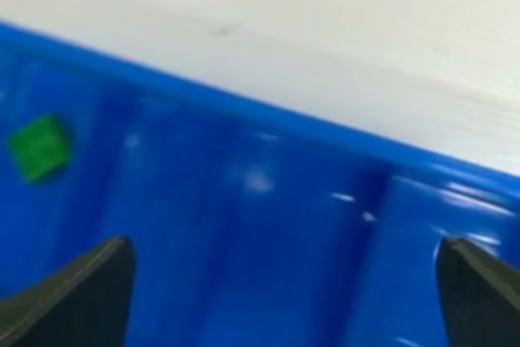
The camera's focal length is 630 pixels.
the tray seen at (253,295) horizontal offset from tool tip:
Left: 0.8 inches.
